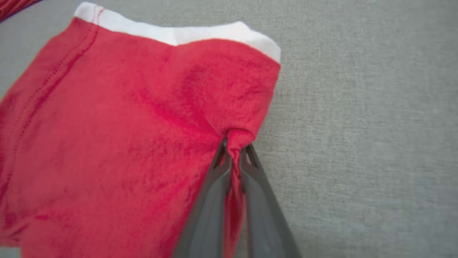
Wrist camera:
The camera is 12 centimeters above the table.
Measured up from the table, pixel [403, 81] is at 0 centimeters.
